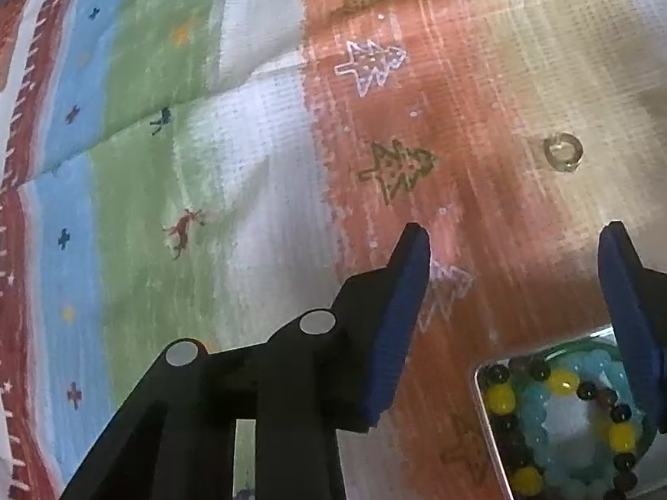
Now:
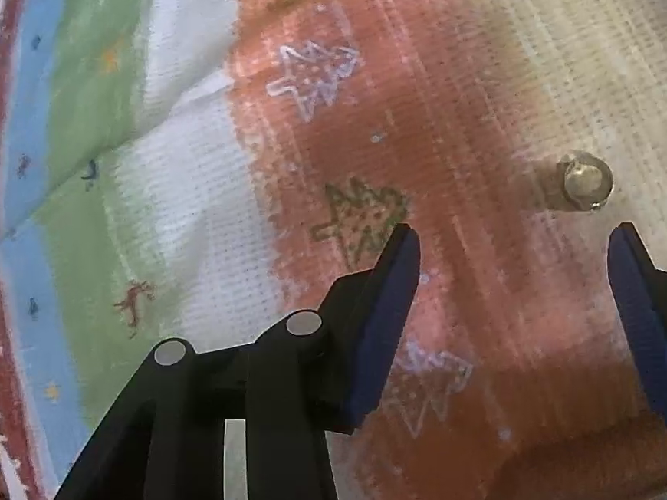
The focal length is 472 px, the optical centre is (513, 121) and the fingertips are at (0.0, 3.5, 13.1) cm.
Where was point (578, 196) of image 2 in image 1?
[557, 161]
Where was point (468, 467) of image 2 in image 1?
[462, 360]
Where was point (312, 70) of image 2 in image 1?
[370, 60]
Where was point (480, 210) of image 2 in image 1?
[487, 166]
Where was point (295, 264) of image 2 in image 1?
[343, 196]
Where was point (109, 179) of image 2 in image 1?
[181, 124]
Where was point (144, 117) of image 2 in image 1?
[217, 81]
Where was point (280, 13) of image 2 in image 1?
[344, 17]
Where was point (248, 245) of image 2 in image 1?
[305, 182]
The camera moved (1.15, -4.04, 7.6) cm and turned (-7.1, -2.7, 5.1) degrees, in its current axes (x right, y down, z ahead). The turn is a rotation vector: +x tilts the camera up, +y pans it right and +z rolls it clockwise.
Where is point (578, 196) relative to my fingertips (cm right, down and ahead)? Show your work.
Same point in image 1: (557, 161)
Lens distortion: small
Without the rotation = (557, 161) rotated by (7.1, 2.7, -5.1) degrees = (580, 97)
Disparity in y = 97 - 196 = -99 px
Pixels from centre = 97 - 121 = -24 px
Depth = (focal length * move down - pixels from centre * move ahead) / disparity = (472 * (-4.04) - (-24) * 7.6) / (-99) = (-1906.88 - (-182.4)) / (-99) = -1724.48 / (-99) = 17.4 cm
Right of the camera = (x - centre x) * depth / focal length = (578 - 513) * 17.4 / 472 = 2.4 cm
Down from the camera = (y - centre y) * depth / focal length = (196 - 121) * 17.4 / 472 = 2.8 cm
Offset = (right, down, depth) - fingertips = (2.4, 2.8, 17.4) - (0.0, 3.5, 13.1) = (2.4, -0.7, 4.3) cm
Between the fingers? no
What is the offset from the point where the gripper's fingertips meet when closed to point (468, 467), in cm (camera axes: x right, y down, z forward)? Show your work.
Same point in image 1: (462, 360)
Lens distortion: too large to triangulate
Depth by eye: about 14.1 cm
Right of the camera: about -1.7 cm
Down from the camera: about 12.9 cm
Offset = (right, down, depth) - fingertips = (-1.7, 12.9, 14.1) - (0.0, 3.5, 13.1) = (-1.7, 9.4, 1.0) cm
Between the fingers? no
